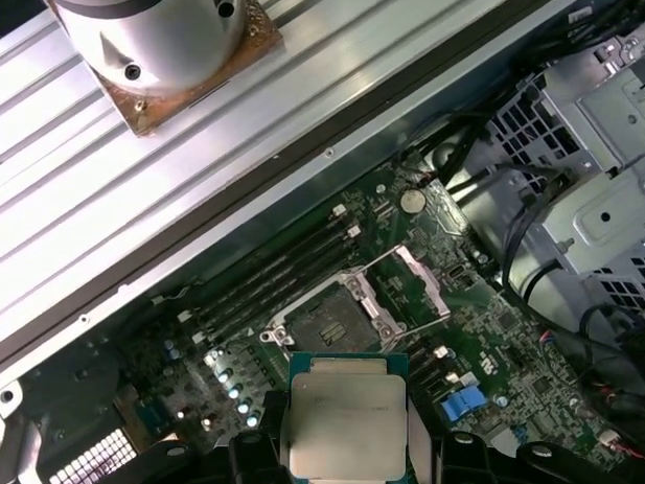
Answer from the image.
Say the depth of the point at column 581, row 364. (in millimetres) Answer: That's 341 mm.
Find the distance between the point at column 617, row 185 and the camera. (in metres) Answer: Around 0.257 m.
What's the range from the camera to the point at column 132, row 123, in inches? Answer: 14.3 in, roughly.
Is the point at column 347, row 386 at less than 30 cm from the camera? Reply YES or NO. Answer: YES.
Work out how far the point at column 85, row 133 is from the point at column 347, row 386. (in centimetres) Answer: About 35.0 cm.
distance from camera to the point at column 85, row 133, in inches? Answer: The camera is 14.7 in from the point at column 85, row 133.
